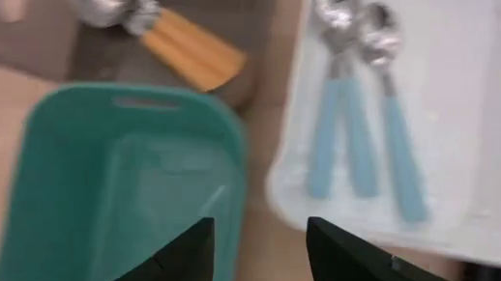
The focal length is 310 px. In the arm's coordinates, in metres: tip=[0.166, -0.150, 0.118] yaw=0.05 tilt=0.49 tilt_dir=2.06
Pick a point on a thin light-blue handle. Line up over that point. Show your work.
Thin light-blue handle: at (321, 154)
Going straight down, the gripper lands at: (282, 215)
Offset right in the picture ≈ 0.029 m
Offset up in the picture ≈ 0.045 m
Picture right, in the arm's axes = (cos(yaw), sin(yaw)) = (cos(0.05), sin(0.05)) = (0.999, 0.050)
Picture up, in the arm's axes = (-sin(yaw), cos(yaw)) = (-0.050, 0.999)
Move = offset right * picture right + offset up * picture up = 0.029 * (0.999, 0.050) + 0.045 * (-0.050, 0.999) = (0.027, 0.046) m
Goal = tip + move = (0.166, -0.150) + (0.027, 0.046) = (0.193, -0.104) m
Distance to move = sqrt(0.027^2 + 0.046^2) = 0.053 m
Lined up before the move (within 0.02 m)? 0.053 >= 0.02, so no
